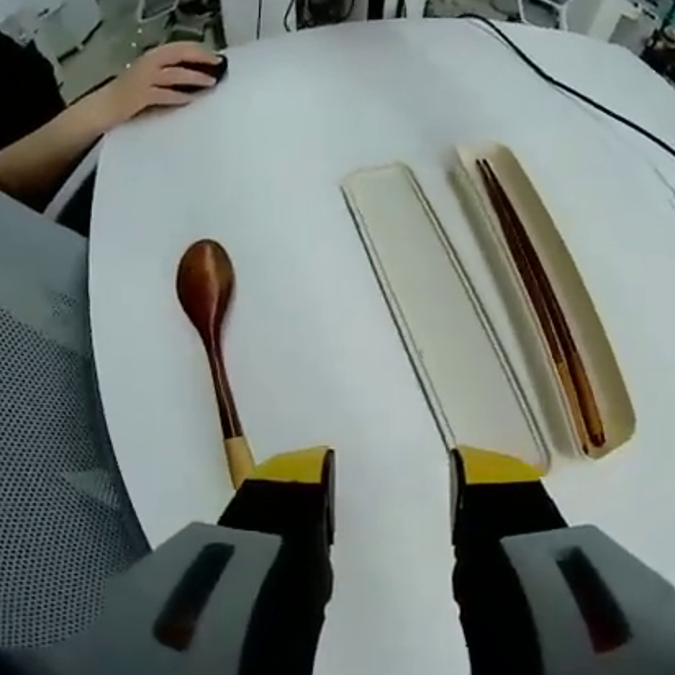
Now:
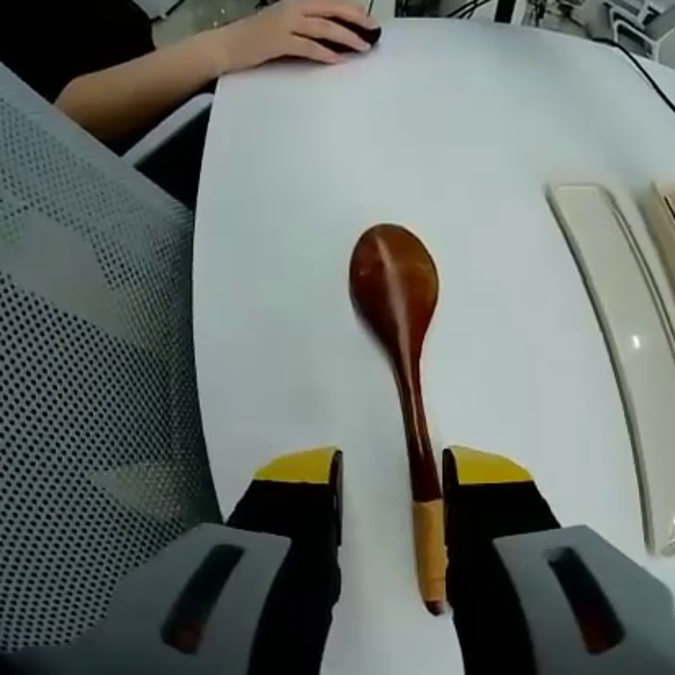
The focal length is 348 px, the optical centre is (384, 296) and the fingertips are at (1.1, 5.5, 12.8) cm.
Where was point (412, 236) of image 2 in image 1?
[217, 247]
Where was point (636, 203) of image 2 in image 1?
[446, 173]
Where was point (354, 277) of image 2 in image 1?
[179, 286]
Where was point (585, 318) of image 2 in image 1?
[370, 290]
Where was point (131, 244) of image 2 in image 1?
[55, 284]
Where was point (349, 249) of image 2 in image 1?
[180, 265]
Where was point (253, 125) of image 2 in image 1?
[125, 174]
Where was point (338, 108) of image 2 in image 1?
[185, 147]
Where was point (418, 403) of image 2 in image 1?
[221, 369]
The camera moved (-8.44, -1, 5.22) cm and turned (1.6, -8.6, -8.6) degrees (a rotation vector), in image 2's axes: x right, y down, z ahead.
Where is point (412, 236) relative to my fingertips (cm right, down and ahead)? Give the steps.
Match in image 1: (217, 247)
Lens distortion: too large to triangulate
Estimated depth ≈ 17.0 cm
Right of the camera = (x − centre x) × depth / focal length = (412 − 384) × 17.0 / 348 = 1.4 cm
Down from the camera = (y − centre y) × depth / focal length = (236 − 296) × 17.0 / 348 = -2.9 cm
Offset = (right, down, depth) − fingertips = (1.4, -2.9, 17.0) − (1.1, 5.5, 12.8) = (0.3, -8.4, 4.2) cm
Between the fingers? no
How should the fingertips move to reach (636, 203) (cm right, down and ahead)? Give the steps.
Match in image 1: (446, 173)
Lens distortion: too large to triangulate
Estimated depth ≈ 20.4 cm
Right of the camera ≈ 18.9 cm
Down from the camera ≈ -7.0 cm
Offset = (right, down, depth) − fingertips = (18.9, -7.0, 20.4) − (1.1, 5.5, 12.8) = (17.8, -12.5, 7.6) cm
Between the fingers? no
